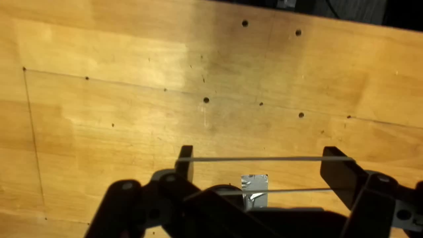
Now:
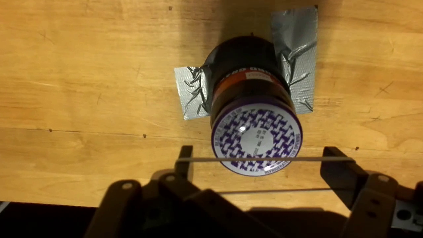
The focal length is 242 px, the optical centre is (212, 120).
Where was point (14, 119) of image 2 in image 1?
[69, 212]
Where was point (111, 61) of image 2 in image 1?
hidden
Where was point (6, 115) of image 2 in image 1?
[65, 209]
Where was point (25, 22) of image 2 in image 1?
[97, 162]
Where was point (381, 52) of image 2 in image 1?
[304, 200]
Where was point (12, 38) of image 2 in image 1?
[86, 169]
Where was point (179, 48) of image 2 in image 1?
hidden
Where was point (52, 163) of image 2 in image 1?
out of view
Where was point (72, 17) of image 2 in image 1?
[127, 162]
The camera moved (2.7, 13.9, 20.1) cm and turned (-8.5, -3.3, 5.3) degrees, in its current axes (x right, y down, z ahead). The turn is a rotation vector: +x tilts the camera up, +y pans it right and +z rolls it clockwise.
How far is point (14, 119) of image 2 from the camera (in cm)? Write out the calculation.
Match in image 1: (69, 212)
Lens distortion: small
Without the rotation = (69, 212) rotated by (8.5, 3.3, -5.3) degrees = (100, 182)
Disparity in x = 100 - 14 = 86 px
Pixels from centre = 100 - 212 = -112 px
Depth = (focal length * move right - pixels from centre * move ahead) / disparity = (242 * 2.7 - (-112) * 20.1) / 86 = (653.4 - (-2251.2)) / 86 = 2904.6 / 86 = 33.8 cm
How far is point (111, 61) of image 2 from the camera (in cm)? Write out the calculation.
Match in image 1: hidden, so can't triangulate
Depth by eye ≈ 28.9 cm
